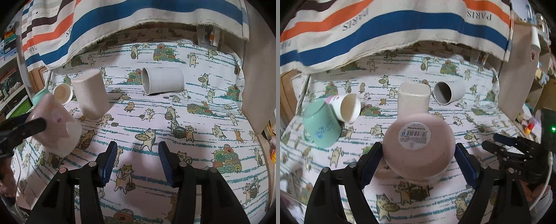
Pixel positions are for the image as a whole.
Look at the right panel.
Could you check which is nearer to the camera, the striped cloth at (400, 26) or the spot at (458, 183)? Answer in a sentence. Of the striped cloth at (400, 26) and the spot at (458, 183), the lower depth value goes to the spot at (458, 183).
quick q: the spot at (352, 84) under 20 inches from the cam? yep
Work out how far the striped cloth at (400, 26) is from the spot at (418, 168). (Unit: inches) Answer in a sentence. Between the striped cloth at (400, 26) and the spot at (418, 168), the distance is 11.8 inches.
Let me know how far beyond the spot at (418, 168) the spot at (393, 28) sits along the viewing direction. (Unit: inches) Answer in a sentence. Along the optical axis, the spot at (393, 28) is offset behind the spot at (418, 168) by 4.3 inches.
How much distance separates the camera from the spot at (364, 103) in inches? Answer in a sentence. The camera sees the spot at (364, 103) at a depth of 12.7 inches.
